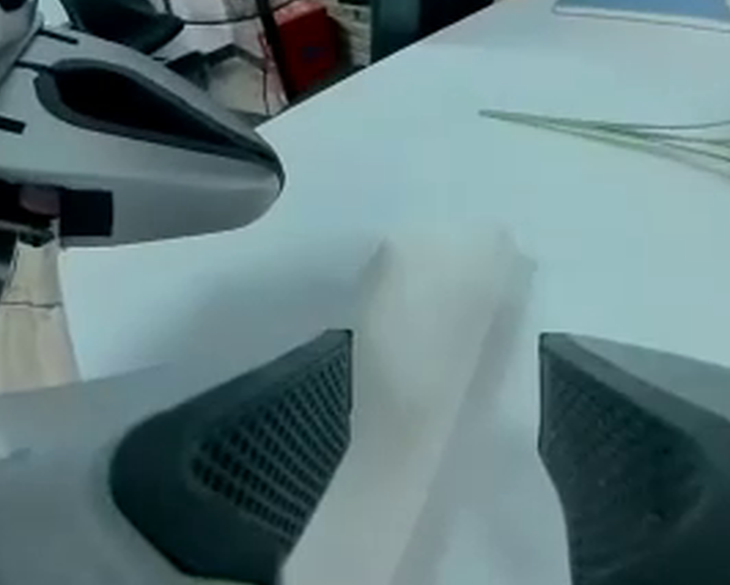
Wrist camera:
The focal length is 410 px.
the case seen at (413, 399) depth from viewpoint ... 7.3 in
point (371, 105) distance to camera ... 12.7 in
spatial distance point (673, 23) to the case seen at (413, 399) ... 18.0 in
